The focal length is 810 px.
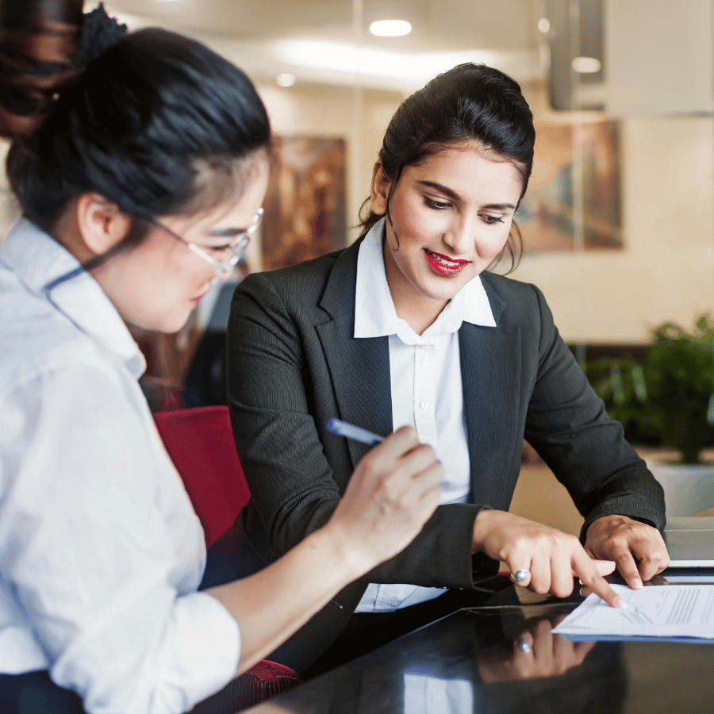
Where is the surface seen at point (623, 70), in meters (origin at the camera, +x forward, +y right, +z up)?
(3.83, 1.26, 1.36)

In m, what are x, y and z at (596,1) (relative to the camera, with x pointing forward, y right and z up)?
(4.20, 1.24, 1.85)

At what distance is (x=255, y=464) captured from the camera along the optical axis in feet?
4.25

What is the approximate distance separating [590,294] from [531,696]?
402cm

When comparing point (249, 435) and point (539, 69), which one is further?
point (539, 69)

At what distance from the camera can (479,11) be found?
4.62m

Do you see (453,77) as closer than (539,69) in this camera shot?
Yes

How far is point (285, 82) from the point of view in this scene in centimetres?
448

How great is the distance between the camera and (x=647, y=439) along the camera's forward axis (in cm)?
395

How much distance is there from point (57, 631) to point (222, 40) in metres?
4.15

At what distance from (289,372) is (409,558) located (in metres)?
0.41

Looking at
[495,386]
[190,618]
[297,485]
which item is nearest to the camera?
[190,618]

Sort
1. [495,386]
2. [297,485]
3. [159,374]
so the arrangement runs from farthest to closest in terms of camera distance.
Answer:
1. [159,374]
2. [495,386]
3. [297,485]

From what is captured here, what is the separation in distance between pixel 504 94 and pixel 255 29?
3.38 metres

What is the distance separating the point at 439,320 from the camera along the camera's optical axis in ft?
4.92

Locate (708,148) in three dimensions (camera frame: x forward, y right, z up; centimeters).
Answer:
(420, 182, 108)

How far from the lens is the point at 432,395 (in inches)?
58.1

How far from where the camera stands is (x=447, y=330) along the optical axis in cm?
150

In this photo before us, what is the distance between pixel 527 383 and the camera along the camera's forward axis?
1.53m

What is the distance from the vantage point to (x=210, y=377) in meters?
4.35

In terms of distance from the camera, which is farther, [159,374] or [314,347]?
[159,374]

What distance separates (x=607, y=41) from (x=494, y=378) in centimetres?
309

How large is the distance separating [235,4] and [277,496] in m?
3.79
